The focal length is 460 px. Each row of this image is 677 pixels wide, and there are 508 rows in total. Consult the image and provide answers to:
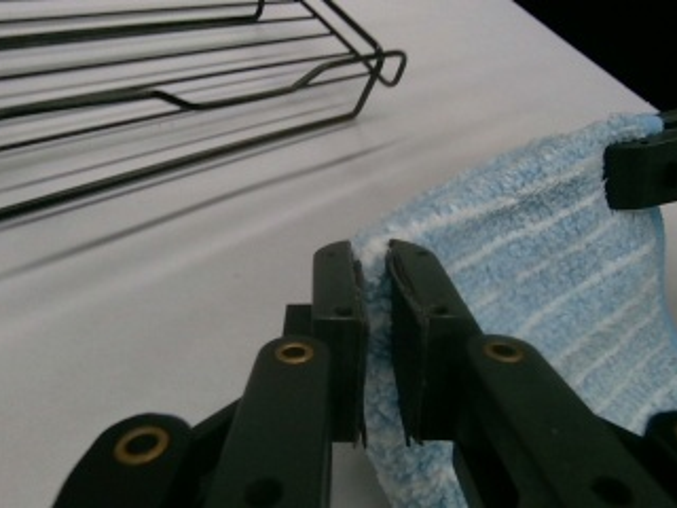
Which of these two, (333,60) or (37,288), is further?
(333,60)

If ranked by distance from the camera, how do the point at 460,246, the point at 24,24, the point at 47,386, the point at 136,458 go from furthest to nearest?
the point at 24,24
the point at 47,386
the point at 460,246
the point at 136,458

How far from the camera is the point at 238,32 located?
293 mm

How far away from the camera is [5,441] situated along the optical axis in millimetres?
129

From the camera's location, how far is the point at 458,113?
318mm

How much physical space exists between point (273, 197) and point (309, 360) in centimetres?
15.7

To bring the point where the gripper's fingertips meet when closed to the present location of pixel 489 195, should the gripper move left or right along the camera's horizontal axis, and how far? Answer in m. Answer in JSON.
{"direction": "right", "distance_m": 0.036}

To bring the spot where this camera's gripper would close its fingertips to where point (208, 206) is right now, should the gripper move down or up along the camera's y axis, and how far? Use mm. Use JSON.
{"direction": "up", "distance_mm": 29}

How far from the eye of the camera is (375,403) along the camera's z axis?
0.304 ft

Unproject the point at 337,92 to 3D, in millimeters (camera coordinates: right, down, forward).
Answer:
(-1, -101, 288)

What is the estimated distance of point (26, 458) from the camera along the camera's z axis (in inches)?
5.04

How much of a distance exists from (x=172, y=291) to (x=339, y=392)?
11.4cm

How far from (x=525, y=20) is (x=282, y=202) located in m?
0.398

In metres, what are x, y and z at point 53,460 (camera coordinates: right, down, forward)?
(-0.083, 0.060, 0.130)

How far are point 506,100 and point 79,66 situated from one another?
288 mm

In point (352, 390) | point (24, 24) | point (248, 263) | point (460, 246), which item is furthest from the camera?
point (24, 24)

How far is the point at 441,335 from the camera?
74 millimetres

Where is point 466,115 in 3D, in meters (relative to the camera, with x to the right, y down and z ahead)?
(0.088, -0.096, 0.321)

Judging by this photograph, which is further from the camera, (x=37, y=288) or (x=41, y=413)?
(x=37, y=288)

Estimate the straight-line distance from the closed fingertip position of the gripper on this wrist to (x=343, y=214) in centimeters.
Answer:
11.6

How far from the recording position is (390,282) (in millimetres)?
95

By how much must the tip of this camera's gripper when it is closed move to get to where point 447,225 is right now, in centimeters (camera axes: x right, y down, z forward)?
(2.2, -1.5, 0.4)

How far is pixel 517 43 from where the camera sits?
1.401ft

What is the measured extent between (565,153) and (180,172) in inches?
6.18

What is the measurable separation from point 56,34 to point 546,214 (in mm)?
256

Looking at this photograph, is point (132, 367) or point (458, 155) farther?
point (458, 155)

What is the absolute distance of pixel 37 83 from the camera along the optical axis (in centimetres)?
21.3
